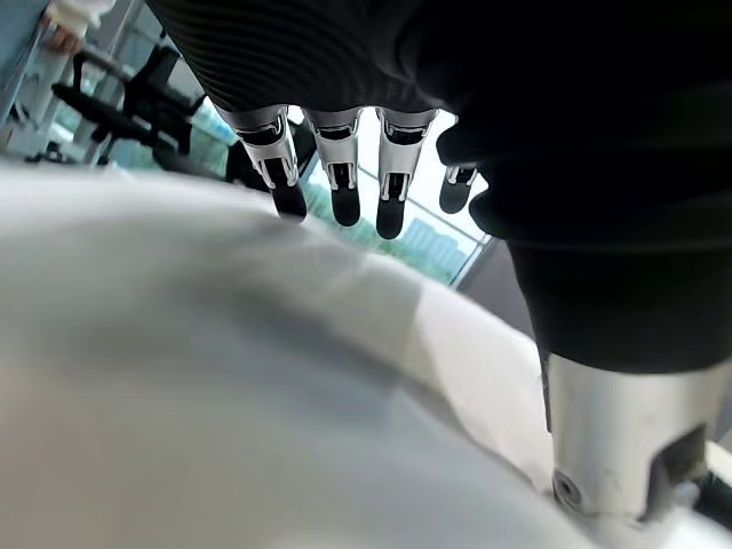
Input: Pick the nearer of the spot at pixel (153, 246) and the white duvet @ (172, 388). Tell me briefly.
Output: Closer: the white duvet @ (172, 388)
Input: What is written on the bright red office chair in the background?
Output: The chair is black, not red, and no writing can be made out on it.
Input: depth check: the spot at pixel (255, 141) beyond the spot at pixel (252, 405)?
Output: Yes
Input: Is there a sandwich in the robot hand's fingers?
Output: No, there isn't.
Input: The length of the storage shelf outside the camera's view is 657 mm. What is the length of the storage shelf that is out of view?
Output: 657 mm
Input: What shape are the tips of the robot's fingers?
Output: The fingertips are rounded at the ends.
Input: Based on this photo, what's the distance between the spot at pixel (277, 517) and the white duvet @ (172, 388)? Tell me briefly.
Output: Approximately 1.3 inches.
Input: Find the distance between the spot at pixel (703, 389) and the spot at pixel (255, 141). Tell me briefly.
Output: Best guess: 5.4 inches.
